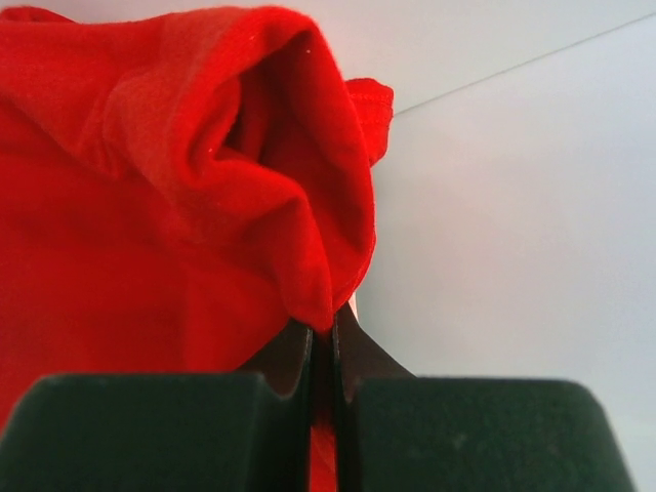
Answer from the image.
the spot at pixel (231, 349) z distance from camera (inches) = 5.7
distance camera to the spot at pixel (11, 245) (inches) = 6.0
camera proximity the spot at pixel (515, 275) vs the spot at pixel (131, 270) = spot at pixel (131, 270)
